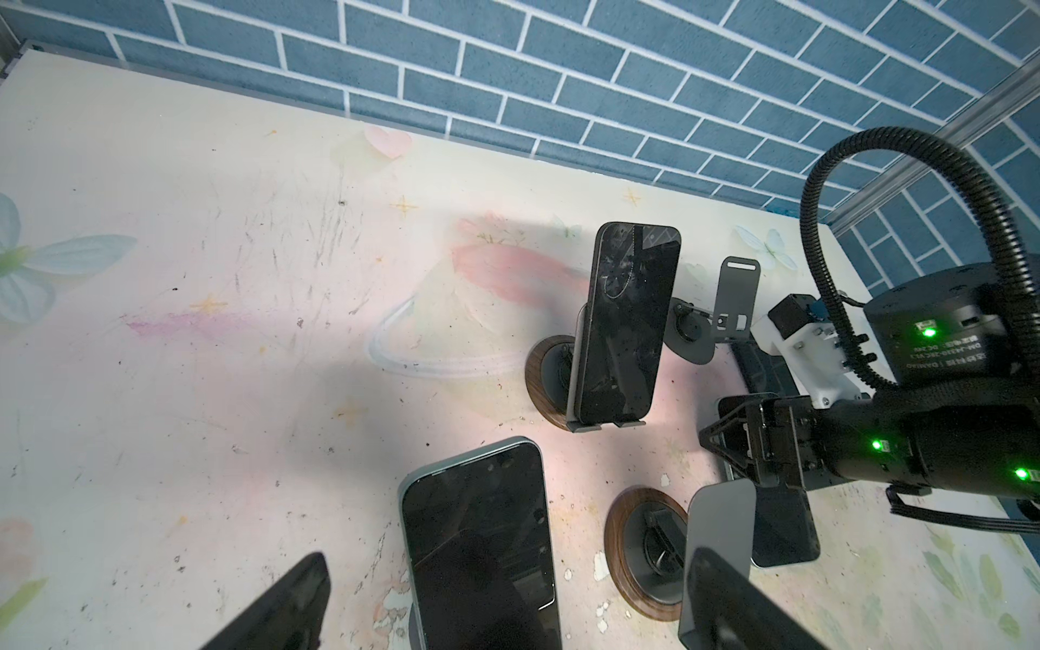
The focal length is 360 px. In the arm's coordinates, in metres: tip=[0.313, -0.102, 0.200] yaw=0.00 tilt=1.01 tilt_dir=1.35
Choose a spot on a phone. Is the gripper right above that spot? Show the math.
Phone: at (478, 551)
Going straight down, the gripper lands at: (443, 571)
Error right in the image ≈ 0.016 m
Error up in the image ≈ 0.008 m
Image right, in the arm's axes = (cos(yaw), sin(yaw)) = (cos(0.00), sin(0.00)) = (1.000, 0.000)
Image up, in the arm's axes = (-sin(yaw), cos(yaw)) = (0.000, 1.000)
Move = error right * image right + error up * image up = 0.016 * (1.000, 0.000) + 0.008 * (0.000, 1.000) = (0.016, 0.008) m
New position = tip + move = (0.313, -0.102) + (0.016, 0.008) = (0.329, -0.094) m
Distance to move = sqrt(0.016^2 + 0.008^2) = 0.018 m
Lined up (within 0.02 m)? 0.018 < 0.02, so yes
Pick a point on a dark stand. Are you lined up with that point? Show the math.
Dark stand: at (734, 293)
Going straight down, the gripper lands at: (443, 571)
Error right in the image ≈ 0.296 m
Error up in the image ≈ 0.236 m
Image right, in the arm's axes = (cos(yaw), sin(yaw)) = (cos(0.00), sin(0.00)) = (1.000, 0.000)
Image up, in the arm's axes = (-sin(yaw), cos(yaw)) = (0.000, 1.000)
Move = error right * image right + error up * image up = 0.296 * (1.000, 0.000) + 0.236 * (0.000, 1.000) = (0.296, 0.236) m
New position = tip + move = (0.313, -0.102) + (0.296, 0.236) = (0.609, 0.134) m
Distance to move = sqrt(0.296^2 + 0.236^2) = 0.379 m
Lined up (within 0.02 m)? 0.379 >= 0.02, so no
